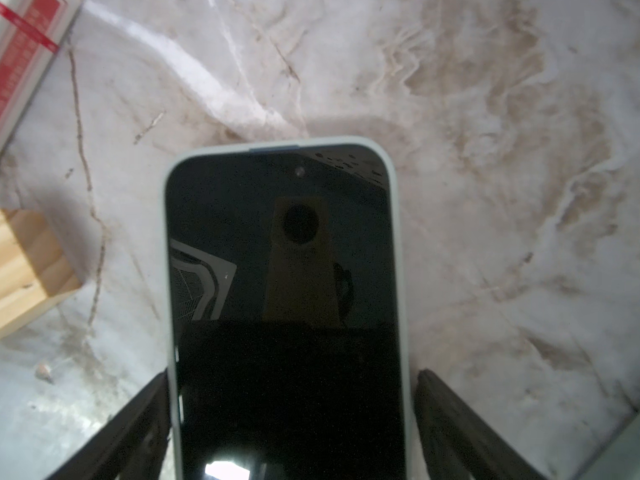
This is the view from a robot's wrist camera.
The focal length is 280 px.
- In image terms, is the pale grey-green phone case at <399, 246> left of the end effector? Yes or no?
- no
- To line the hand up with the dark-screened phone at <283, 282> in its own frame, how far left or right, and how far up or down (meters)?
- Move 0.003 meters to the left and 0.033 meters up.
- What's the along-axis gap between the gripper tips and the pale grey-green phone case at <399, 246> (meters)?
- Close to 0.015 meters.
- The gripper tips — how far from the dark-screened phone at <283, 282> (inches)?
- About 1.4 inches from the dark-screened phone at <283, 282>.
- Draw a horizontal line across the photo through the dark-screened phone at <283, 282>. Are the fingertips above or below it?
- In the photo, the fingertips are below the dark-screened phone at <283, 282>.
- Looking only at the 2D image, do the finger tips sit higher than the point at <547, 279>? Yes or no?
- No.
